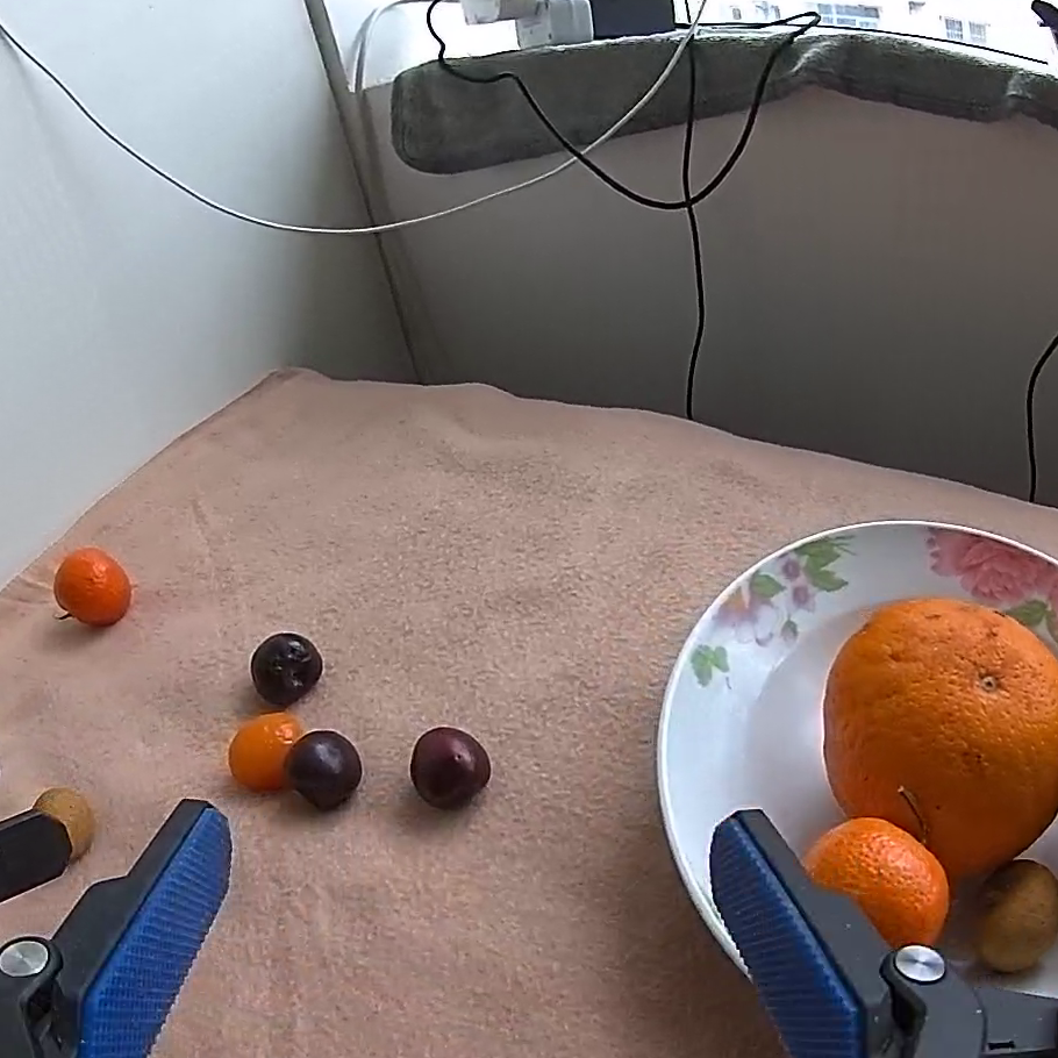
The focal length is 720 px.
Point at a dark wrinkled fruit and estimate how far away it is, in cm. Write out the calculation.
Pixel: (450, 763)
Edge pixels: (422, 736), (472, 796)
Apparent size = √((472 − 422)² + (796 − 736)²) = 78 px
Real size ≈ 2.4 cm
Distance from the camera = focal length × real size / apparent size = 720 × 2.4 / 78 = 22.2 cm
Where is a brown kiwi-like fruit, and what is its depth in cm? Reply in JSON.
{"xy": [1019, 926], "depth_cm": 11.8}
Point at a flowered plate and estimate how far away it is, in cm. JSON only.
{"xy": [741, 715], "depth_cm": 19.3}
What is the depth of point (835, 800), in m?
0.178
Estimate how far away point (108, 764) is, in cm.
25.6
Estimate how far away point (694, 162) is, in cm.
34.8
